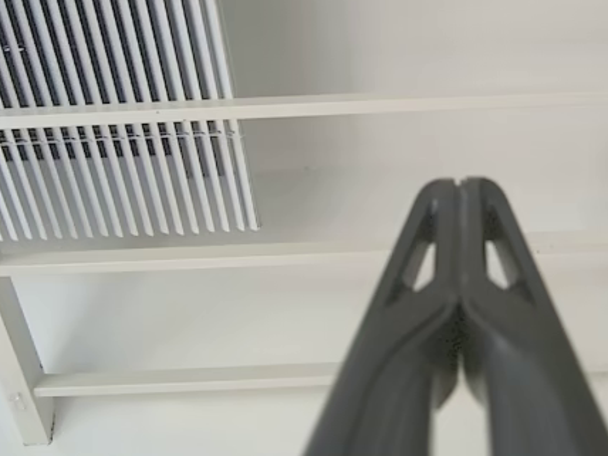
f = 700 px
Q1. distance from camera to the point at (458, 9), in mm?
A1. 932

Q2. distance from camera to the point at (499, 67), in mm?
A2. 965

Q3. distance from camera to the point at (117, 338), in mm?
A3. 1087

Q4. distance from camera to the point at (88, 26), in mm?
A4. 811

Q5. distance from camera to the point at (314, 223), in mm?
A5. 1069

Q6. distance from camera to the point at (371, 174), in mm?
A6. 1068

